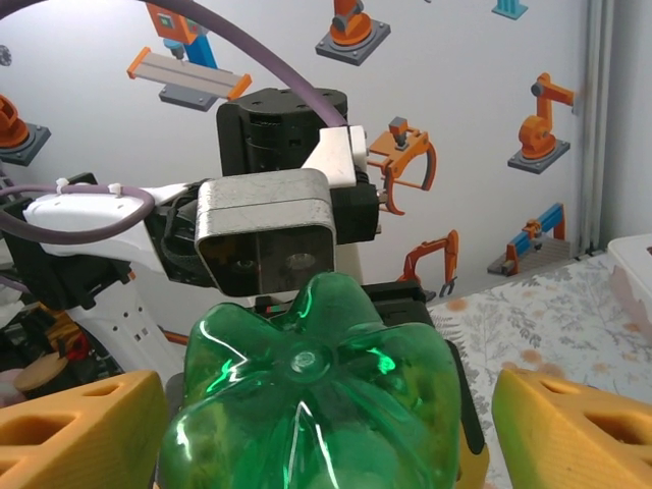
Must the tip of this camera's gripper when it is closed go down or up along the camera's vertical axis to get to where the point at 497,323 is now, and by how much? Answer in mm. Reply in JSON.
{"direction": "down", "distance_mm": 107}

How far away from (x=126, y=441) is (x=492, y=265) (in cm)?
89.0

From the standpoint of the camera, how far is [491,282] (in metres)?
0.894

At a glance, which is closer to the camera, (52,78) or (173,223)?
(173,223)

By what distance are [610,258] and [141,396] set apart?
0.787 m

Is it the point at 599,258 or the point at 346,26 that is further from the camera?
the point at 599,258

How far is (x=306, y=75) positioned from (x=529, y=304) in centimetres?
56.5

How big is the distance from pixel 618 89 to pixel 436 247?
43.1 cm

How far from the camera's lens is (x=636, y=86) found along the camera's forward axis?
27.46 inches

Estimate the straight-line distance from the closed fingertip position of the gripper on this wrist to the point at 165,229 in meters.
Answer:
0.209

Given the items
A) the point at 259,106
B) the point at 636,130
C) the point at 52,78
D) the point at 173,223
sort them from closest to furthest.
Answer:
the point at 259,106 < the point at 173,223 < the point at 52,78 < the point at 636,130

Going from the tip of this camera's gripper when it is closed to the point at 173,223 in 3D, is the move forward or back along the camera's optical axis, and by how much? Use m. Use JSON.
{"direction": "forward", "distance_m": 0.166}

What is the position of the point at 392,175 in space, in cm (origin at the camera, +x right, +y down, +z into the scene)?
(12.3, -12.8, 75.4)

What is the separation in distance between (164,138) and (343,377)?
27.10 inches

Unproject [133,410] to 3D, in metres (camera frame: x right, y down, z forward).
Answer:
(-0.039, 0.034, 0.080)

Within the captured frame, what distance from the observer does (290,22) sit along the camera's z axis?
625 mm

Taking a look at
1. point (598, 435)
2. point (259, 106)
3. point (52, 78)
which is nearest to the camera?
point (598, 435)

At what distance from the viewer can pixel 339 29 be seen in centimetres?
63.7

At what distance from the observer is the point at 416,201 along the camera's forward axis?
2.566 ft

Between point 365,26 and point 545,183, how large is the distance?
46.9 centimetres

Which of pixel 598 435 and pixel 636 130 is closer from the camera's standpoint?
pixel 598 435

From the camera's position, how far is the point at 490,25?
661mm

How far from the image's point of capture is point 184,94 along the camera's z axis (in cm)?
65.0

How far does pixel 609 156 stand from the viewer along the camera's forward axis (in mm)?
779

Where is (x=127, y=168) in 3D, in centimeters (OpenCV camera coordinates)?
(-34.4, -13.0, 68.9)

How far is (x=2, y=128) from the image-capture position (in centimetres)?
61.7

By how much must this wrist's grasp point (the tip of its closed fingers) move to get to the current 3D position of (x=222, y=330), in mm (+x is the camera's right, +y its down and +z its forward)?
(-25, -13, 2)
